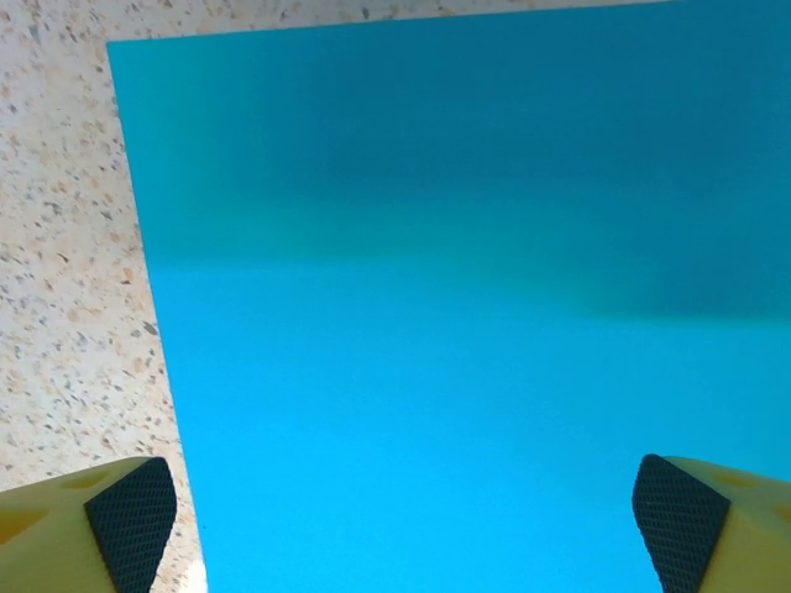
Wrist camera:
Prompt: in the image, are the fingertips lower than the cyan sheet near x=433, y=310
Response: Yes.

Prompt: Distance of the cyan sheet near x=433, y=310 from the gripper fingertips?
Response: 53 millimetres.

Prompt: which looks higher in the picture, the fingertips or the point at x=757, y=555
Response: The fingertips.

